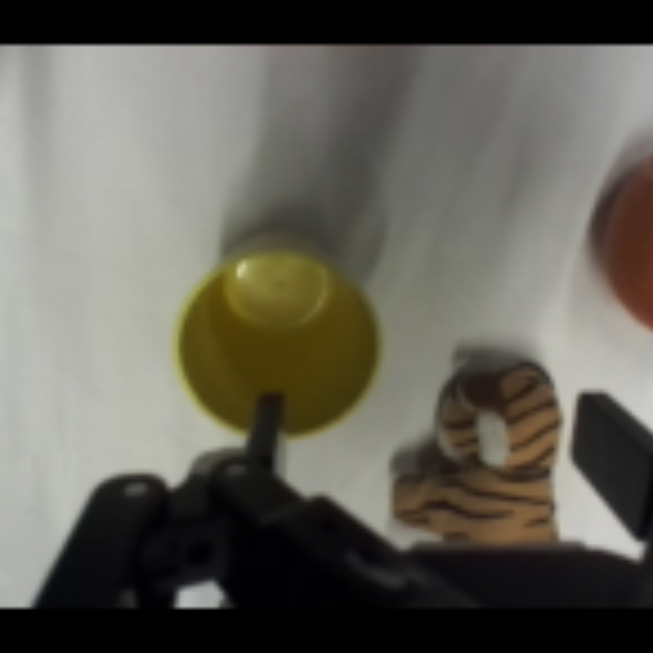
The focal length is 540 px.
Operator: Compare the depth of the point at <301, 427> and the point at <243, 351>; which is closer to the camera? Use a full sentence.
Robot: Comparing how far the point at <301, 427> and the point at <243, 351> are from the camera, the nearer is the point at <301, 427>.
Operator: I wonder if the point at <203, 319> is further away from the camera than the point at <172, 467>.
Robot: nope
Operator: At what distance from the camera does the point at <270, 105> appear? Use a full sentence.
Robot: Along the camera's viewing axis, the point at <270, 105> is 0.250 m out.
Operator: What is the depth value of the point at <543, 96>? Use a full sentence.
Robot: The distance from the camera to the point at <543, 96> is 0.256 m.
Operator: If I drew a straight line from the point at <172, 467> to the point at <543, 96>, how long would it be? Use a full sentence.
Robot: The estimated distance from the point at <543, 96> to the point at <172, 467> is 0.280 m.
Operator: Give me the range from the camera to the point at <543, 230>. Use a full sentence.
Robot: In this image, the depth of the point at <543, 230> is roughly 0.280 m.
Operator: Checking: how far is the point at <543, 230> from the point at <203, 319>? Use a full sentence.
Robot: The straight-line distance between the point at <543, 230> and the point at <203, 319> is 0.178 m.
